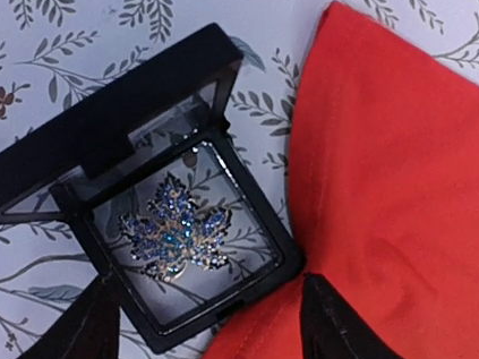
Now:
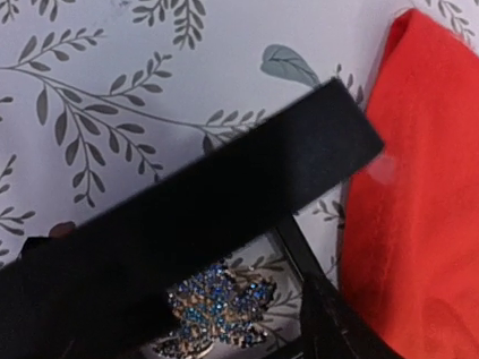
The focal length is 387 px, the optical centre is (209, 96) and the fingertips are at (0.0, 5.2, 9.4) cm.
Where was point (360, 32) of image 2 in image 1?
[295, 23]
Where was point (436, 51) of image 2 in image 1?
[355, 32]
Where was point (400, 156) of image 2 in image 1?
[329, 115]
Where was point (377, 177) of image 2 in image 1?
[311, 132]
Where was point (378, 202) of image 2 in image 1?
[312, 148]
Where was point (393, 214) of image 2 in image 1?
[324, 157]
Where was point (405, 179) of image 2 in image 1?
[335, 132]
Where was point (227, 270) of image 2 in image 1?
[191, 198]
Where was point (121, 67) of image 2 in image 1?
[111, 57]
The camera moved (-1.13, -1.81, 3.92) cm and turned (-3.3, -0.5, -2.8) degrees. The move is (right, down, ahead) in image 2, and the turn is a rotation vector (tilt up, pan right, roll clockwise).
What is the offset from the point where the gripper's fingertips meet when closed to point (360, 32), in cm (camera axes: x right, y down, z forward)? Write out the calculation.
In image 1: (295, 23)
Lens distortion: too large to triangulate
Depth ≈ 12.6 cm
Right of the camera ≈ 5.2 cm
Down from the camera ≈ -2.2 cm
From the fingertips = (right, down, depth) − fingertips = (5.2, -2.2, 12.6) − (0.0, 5.2, 9.4) = (5.2, -7.4, 3.2) cm
Between the fingers? no
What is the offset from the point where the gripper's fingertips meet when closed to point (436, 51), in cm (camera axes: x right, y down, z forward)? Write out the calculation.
In image 1: (355, 32)
Lens distortion: too large to triangulate
Depth ≈ 11.8 cm
Right of the camera ≈ 7.9 cm
Down from the camera ≈ -1.6 cm
From the fingertips = (right, down, depth) − fingertips = (7.9, -1.6, 11.8) − (0.0, 5.2, 9.4) = (7.9, -6.8, 2.4) cm
Between the fingers? no
